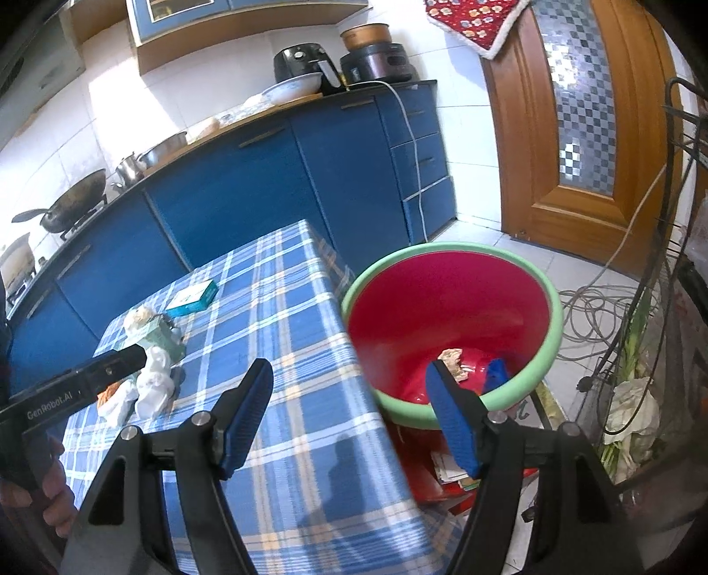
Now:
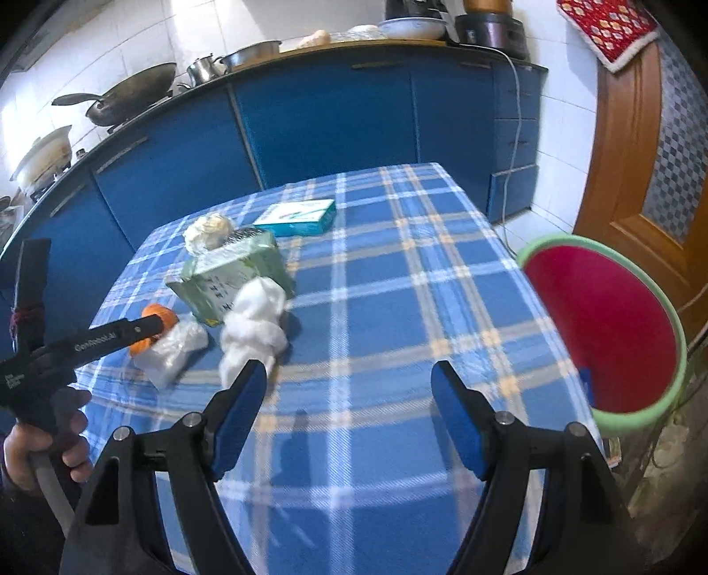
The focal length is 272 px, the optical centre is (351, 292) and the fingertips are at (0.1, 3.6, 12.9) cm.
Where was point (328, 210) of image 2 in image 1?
[207, 290]
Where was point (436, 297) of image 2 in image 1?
[260, 338]
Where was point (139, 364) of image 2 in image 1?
[102, 413]
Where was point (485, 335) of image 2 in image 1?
[284, 358]
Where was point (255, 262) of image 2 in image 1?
[152, 337]
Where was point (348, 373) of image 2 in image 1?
[204, 398]
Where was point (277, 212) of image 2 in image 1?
[179, 297]
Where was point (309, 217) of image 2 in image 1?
[195, 297]
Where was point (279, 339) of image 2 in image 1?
[167, 383]
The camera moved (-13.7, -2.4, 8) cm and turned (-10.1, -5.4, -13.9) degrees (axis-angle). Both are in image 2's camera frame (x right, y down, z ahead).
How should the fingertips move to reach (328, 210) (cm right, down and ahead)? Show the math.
In image 1: (207, 290)
Lens distortion: too large to triangulate
Depth by eye: about 28.9 cm
Right of the camera: about -2.5 cm
Down from the camera: about -9.0 cm
From the fingertips = (right, down, depth) - fingertips = (-2.5, -9.0, 28.9) - (0.1, 3.6, 12.9) = (-2.6, -12.6, 16.0) cm
Between the fingers? no
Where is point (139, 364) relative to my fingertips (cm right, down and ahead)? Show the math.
In image 1: (102, 413)
Lens distortion: too large to triangulate
Depth by eye: about 17.0 cm
Right of the camera: about -17.7 cm
Down from the camera: about 6.0 cm
From the fingertips = (right, down, depth) - fingertips = (-17.7, 6.0, 17.0) - (0.1, 3.6, 12.9) = (-17.8, 2.4, 4.1) cm
Between the fingers? no
